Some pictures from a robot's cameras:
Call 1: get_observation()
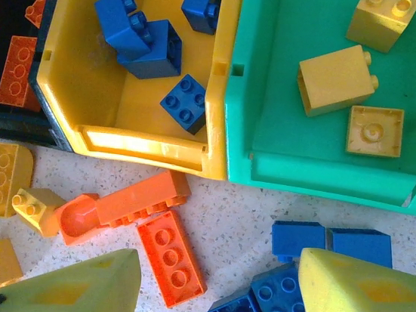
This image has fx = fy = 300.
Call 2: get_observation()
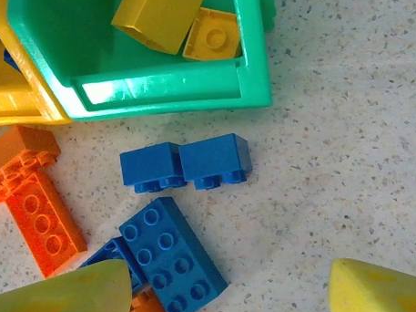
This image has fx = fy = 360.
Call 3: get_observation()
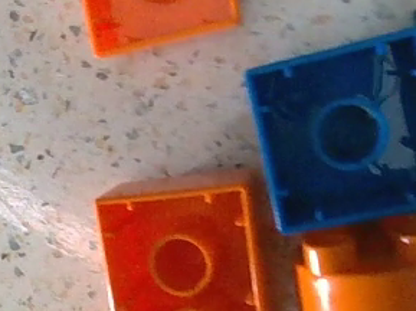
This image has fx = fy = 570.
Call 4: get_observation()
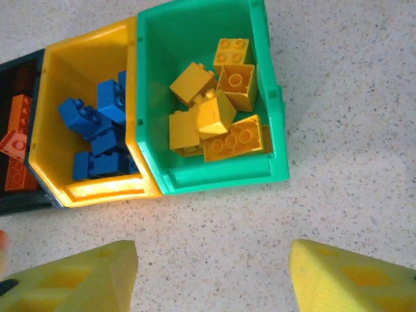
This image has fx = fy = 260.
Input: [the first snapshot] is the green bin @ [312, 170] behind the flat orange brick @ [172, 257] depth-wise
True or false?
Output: False.
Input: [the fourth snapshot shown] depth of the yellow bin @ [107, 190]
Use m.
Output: The camera is 0.259 m from the yellow bin @ [107, 190].
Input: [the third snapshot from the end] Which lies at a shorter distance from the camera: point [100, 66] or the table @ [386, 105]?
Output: The table @ [386, 105], I think.
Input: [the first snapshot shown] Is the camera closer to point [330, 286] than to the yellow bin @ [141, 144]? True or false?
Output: True.
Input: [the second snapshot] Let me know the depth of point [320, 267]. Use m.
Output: The depth is 0.195 m.
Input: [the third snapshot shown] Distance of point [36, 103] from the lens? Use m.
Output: Approximately 0.137 m.
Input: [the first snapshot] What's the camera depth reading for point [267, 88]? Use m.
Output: Roughly 0.223 m.
